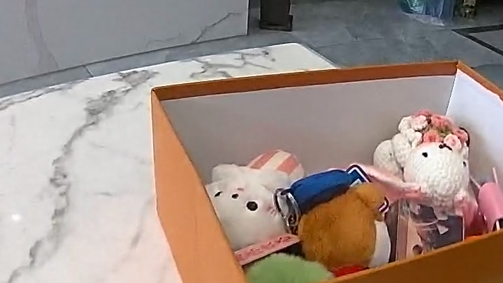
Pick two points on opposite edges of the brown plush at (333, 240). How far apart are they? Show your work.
Physical span: about 5.2 cm
Opposite edges: (304, 255), (378, 218)
Span in pixels = sqrt((378 - 304)^2 + (255 - 218)^2) = 83 px
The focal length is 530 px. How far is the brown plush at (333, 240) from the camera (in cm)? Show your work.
Depth = focal length * physical span / span in pixels = 530 * 5.2 / 83 = 33.2 cm
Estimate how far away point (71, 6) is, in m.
1.542
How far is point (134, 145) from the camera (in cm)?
54.1
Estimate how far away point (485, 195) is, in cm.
37.3
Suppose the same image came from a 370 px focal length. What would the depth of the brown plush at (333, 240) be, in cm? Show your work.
Depth = focal length * physical span / span in pixels = 370 * 5.2 / 83 = 23.2 cm
